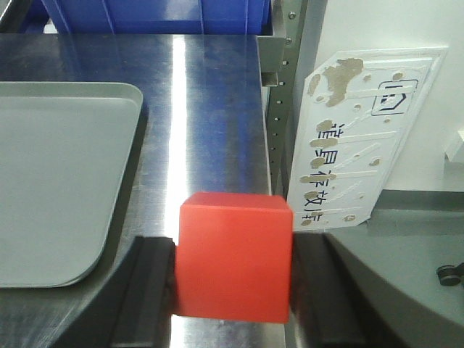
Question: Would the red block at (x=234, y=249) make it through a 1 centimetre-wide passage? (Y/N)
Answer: N

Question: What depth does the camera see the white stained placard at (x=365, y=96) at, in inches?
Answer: Maybe 33.5 inches.

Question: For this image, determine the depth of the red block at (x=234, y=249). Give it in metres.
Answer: I'd say 0.104 metres.

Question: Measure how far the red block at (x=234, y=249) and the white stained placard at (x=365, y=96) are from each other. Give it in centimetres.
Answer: Roughly 83.2 centimetres.

